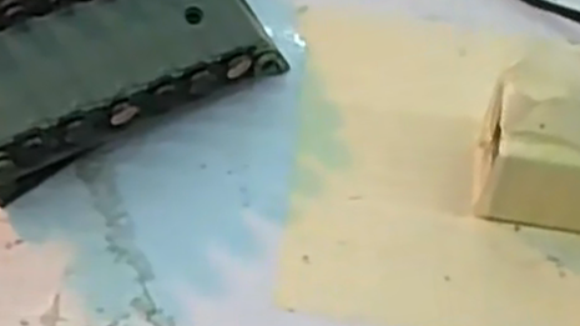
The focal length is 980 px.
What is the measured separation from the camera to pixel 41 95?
0.869ft

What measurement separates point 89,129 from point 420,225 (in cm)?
9.5

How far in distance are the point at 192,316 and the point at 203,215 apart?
0.102 feet

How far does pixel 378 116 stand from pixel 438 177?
28 mm

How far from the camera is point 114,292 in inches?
10.38

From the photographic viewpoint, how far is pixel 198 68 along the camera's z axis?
279 millimetres

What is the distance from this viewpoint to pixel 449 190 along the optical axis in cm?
28.2

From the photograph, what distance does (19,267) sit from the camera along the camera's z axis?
0.879ft

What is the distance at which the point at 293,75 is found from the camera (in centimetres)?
30.5

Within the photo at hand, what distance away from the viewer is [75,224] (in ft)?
0.906

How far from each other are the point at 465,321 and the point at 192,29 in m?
0.114

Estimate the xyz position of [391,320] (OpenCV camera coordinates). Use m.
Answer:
(0.027, 0.042, 0.261)

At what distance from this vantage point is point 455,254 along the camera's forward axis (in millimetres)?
271

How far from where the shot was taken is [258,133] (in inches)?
11.56

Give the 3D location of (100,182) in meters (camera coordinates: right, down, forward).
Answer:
(-0.054, 0.006, 0.283)

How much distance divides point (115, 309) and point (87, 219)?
0.030 m

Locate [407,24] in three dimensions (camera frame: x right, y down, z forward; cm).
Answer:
(3.8, -4.5, 32.0)
